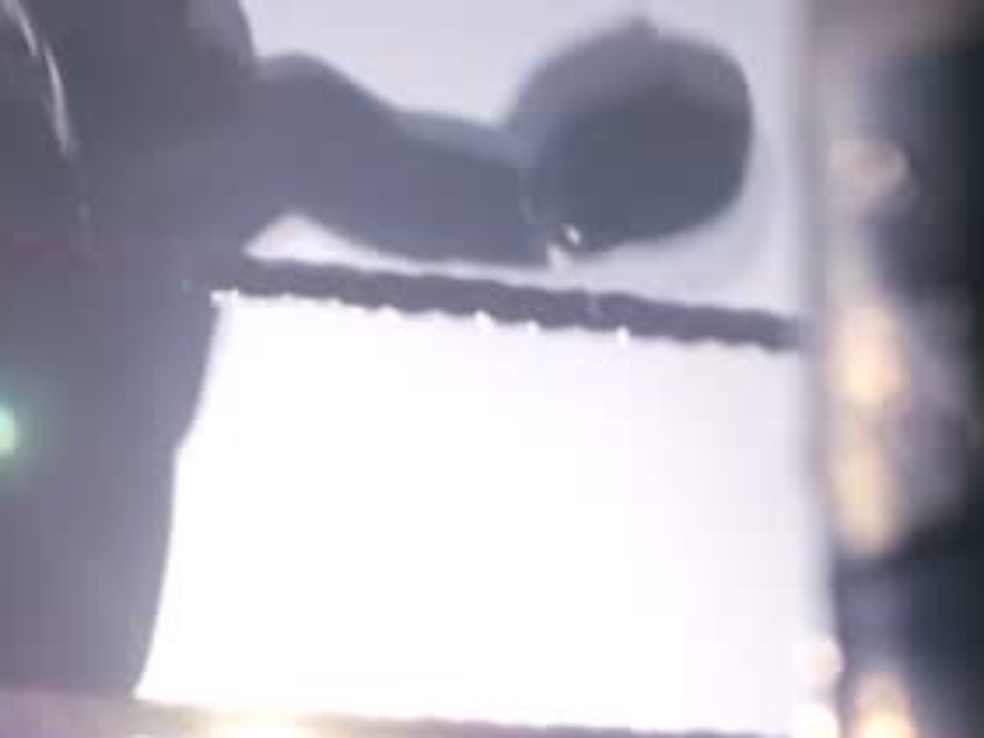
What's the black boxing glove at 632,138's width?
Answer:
It measures about 0.15 m.
